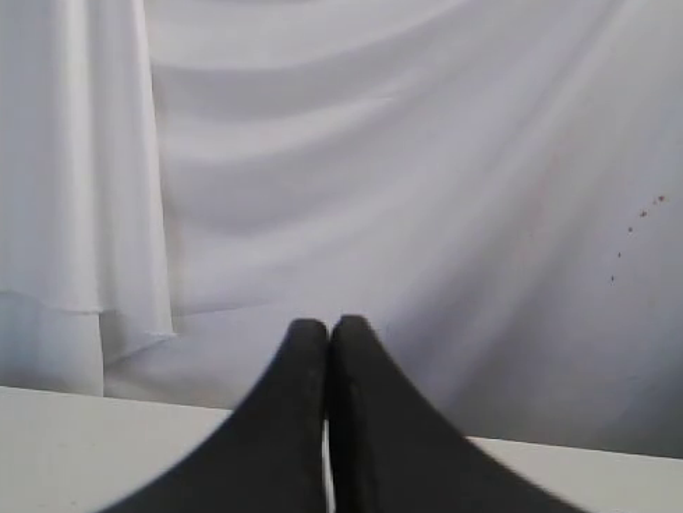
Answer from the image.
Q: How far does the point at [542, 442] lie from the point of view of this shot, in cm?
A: around 95.6 centimetres
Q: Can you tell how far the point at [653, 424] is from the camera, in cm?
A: around 94.5 centimetres
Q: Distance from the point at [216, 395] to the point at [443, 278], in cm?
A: around 33.5 centimetres
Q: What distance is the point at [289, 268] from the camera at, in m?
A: around 0.884 metres
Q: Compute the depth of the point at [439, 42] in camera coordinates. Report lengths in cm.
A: around 80.9 centimetres
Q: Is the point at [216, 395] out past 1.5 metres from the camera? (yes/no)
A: no
